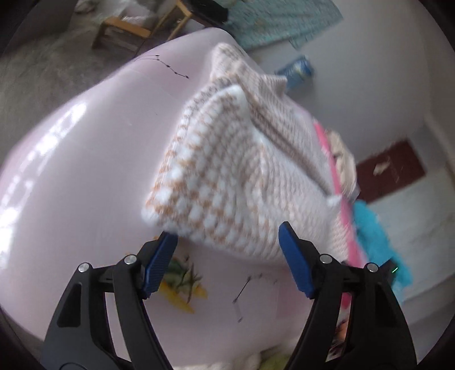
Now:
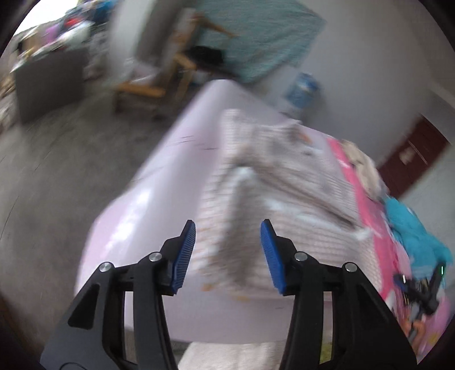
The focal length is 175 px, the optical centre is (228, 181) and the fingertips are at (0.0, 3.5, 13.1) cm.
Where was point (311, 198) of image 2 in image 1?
[294, 152]
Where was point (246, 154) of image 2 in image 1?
[235, 81]
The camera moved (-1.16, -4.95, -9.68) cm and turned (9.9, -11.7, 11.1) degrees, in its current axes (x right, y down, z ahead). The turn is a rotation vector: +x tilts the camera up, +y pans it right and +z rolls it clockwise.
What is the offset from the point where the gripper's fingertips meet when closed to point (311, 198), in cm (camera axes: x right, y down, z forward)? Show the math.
Match in image 1: (294, 152)
Lens distortion: too large to triangulate
Depth by eye ~ 32.2 cm
Right of the camera ~ 16.6 cm
Down from the camera ~ 3.4 cm
From the fingertips = (right, down, depth) - fingertips = (16.6, 3.4, 32.2) - (0.0, 3.5, 13.1) = (16.6, -0.1, 19.1) cm
Would closing now pinch that exact spot? no
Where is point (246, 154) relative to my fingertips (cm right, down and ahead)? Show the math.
Match in image 1: (235, 81)
Lens distortion: too large to triangulate
Depth by eye ~ 31.3 cm
Right of the camera = (x - centre x) * depth / focal length = (246 - 228) * 31.3 / 175 = 3.2 cm
Down from the camera = (y - centre y) * depth / focal length = (154 - 181) * 31.3 / 175 = -4.8 cm
From the fingertips = (right, down, depth) - fingertips = (3.2, -4.8, 31.3) - (0.0, 3.5, 13.1) = (3.2, -8.3, 18.2) cm
Would closing now pinch that exact spot? no
